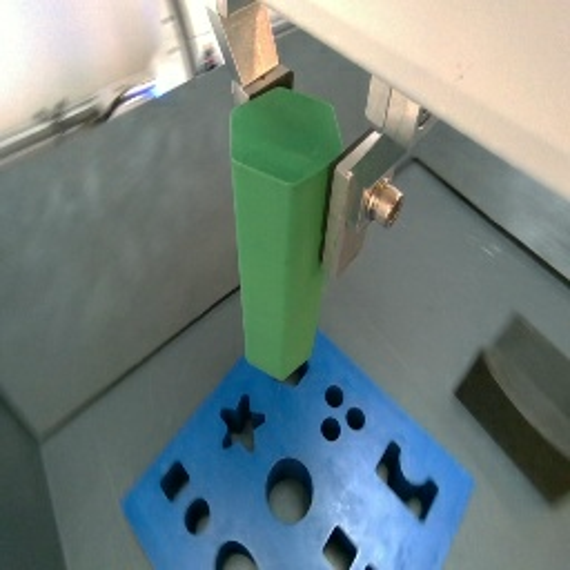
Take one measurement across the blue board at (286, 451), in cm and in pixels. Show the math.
Actual size ≈ 26.3 cm
Edge pixels: (165, 451), (444, 451)
Size in pixels = 444 − 165 = 279 px
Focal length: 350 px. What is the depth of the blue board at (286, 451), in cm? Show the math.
Distance = focal length × actual size / size in pixels = 350 × 26.3 / 279 = 33.0 cm
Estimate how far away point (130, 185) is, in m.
0.411
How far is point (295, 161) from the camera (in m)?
0.111
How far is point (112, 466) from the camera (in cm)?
37.5
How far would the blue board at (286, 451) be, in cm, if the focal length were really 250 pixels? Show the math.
Distance = focal length × actual size / size in pixels = 250 × 26.3 / 279 = 23.6 cm
